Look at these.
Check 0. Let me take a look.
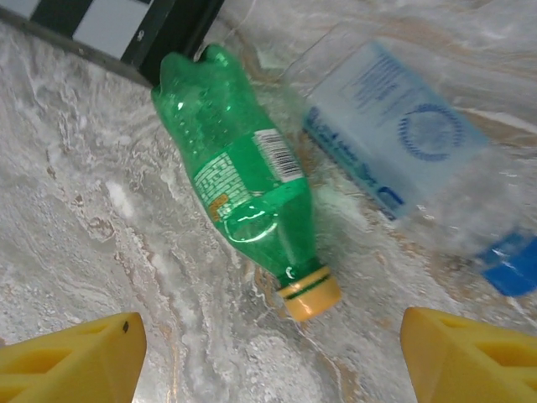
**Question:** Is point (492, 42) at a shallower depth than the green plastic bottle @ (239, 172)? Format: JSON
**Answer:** {"estimate": false}

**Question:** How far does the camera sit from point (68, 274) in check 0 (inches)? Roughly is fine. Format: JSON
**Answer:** {"estimate_in": 9}

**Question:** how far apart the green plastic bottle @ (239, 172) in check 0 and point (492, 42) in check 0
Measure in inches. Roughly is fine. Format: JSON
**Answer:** {"estimate_in": 7}

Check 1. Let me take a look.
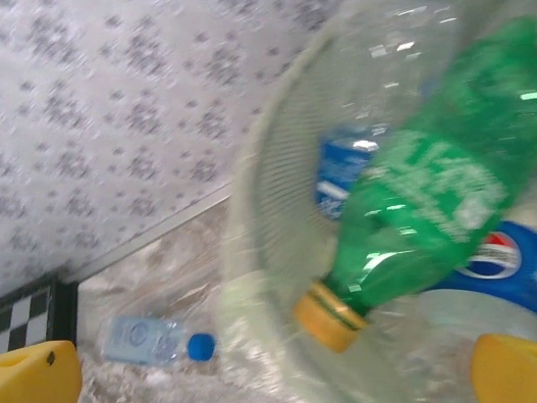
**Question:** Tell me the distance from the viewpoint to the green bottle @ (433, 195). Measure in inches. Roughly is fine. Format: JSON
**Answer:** {"estimate_in": 6}

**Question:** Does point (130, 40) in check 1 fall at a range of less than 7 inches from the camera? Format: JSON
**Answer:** {"estimate": false}

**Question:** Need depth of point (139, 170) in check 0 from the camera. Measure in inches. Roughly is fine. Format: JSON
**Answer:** {"estimate_in": 9}

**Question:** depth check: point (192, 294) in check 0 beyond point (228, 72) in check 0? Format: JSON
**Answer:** {"estimate": true}

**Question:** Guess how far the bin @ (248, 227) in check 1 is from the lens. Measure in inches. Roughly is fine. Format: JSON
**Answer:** {"estimate_in": 8}

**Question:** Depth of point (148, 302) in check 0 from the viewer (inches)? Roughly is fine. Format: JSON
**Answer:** {"estimate_in": 9}

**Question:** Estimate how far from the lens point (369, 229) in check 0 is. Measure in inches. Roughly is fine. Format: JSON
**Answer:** {"estimate_in": 8}

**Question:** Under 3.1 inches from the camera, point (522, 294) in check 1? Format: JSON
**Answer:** {"estimate": false}

